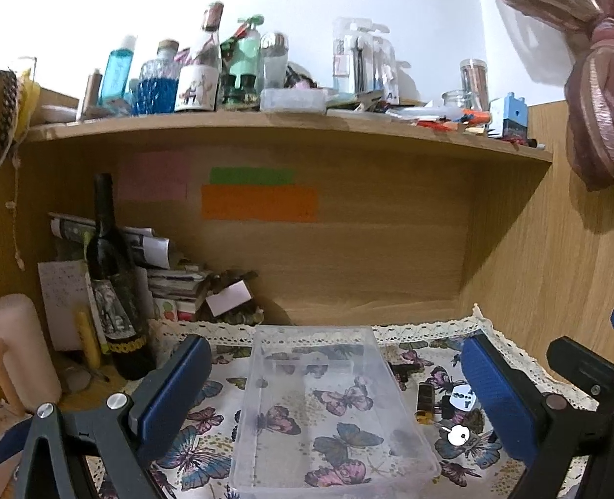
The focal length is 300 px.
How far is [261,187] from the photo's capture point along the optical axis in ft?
1.675

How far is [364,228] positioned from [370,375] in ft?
0.868

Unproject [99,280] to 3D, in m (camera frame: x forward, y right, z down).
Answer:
(0.324, -0.273, 0.039)

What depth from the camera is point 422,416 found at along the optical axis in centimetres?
30.7

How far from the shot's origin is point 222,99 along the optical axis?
1.091 ft

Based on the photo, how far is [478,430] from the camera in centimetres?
27.4

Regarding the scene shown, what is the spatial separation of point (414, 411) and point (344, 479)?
0.462 ft

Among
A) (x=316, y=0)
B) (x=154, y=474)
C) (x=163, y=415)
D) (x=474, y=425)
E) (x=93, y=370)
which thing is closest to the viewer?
(x=163, y=415)

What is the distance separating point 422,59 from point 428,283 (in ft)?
1.531

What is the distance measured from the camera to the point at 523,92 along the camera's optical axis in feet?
1.334

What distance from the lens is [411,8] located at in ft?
1.496

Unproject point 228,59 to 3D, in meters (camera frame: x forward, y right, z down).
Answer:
(0.400, -0.133, -0.300)

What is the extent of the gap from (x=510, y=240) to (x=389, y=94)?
32.8cm

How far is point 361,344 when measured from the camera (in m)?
0.416

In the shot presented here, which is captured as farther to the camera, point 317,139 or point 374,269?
point 374,269

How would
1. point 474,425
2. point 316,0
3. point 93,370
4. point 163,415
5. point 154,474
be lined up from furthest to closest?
point 316,0 > point 93,370 > point 474,425 > point 154,474 > point 163,415

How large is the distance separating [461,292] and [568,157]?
0.394 m

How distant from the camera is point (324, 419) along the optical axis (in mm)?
320

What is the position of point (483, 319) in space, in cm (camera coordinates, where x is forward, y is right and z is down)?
(47.4, 32.1, 13.1)

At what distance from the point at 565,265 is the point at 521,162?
187 millimetres

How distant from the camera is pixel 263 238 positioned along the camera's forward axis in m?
0.532

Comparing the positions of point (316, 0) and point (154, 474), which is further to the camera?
point (316, 0)

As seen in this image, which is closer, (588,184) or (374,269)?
(588,184)
